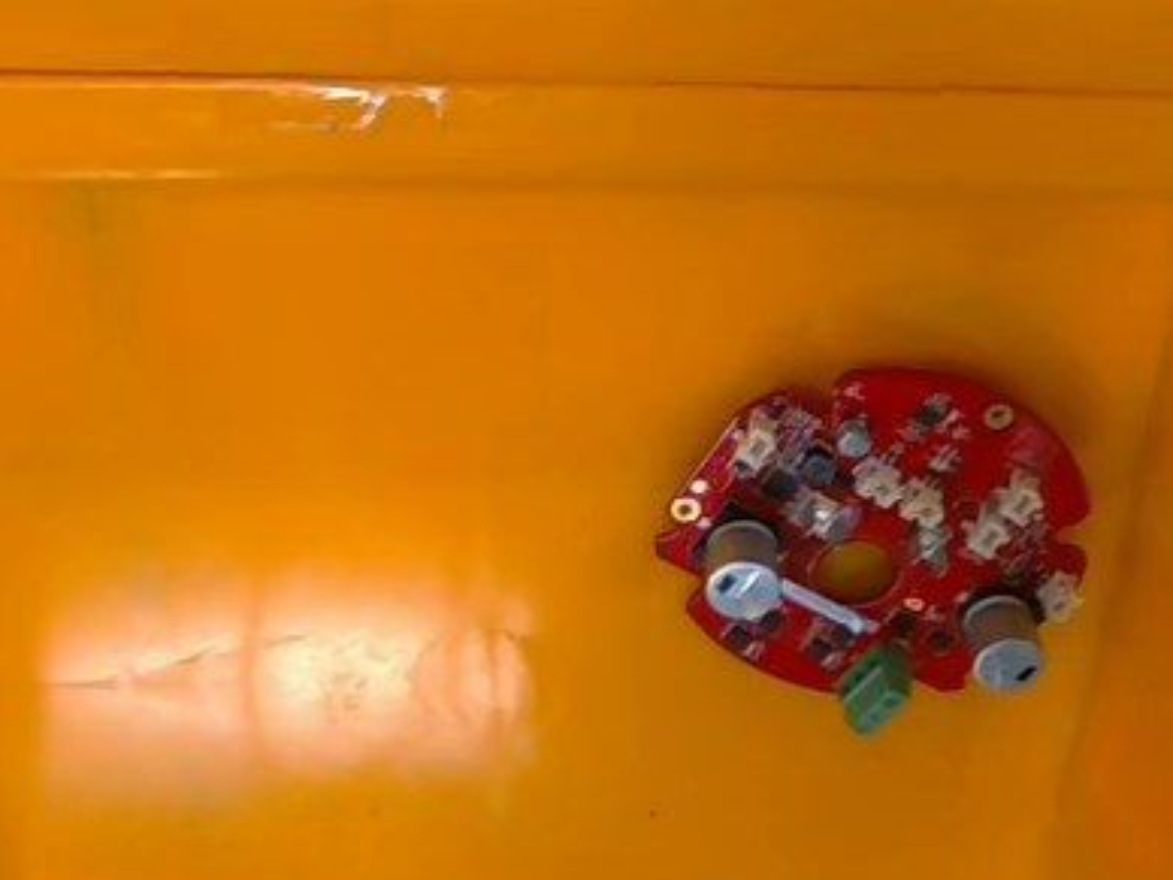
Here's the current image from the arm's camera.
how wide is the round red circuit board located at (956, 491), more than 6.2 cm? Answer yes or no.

yes

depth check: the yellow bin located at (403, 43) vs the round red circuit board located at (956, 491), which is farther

the round red circuit board

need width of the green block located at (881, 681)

1.9 cm

